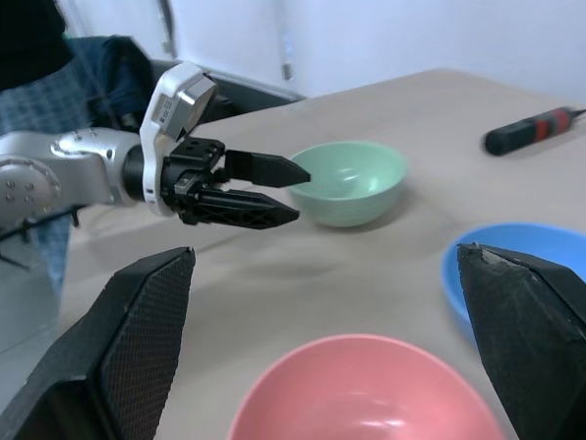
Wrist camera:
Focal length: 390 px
<question>Report the depth value at the green bowl located at (350, 180).</question>
<answer>45.8 centimetres</answer>
<question>Which is closer to the camera if you compare the surface at (516, 169) and the pink bowl located at (365, 401)?</question>
<answer>The pink bowl located at (365, 401)</answer>
<question>From where the camera sits, does the surface at (274, 367) lie nearer than the surface at (573, 427)? Answer yes or no.</question>
<answer>No</answer>
<question>So which is further, the surface at (57, 55) or the surface at (225, 241)?</question>
<answer>The surface at (57, 55)</answer>
<question>Which sits in front relative to the camera, the surface at (5, 181) or the surface at (166, 279)?</question>
<answer>The surface at (166, 279)</answer>
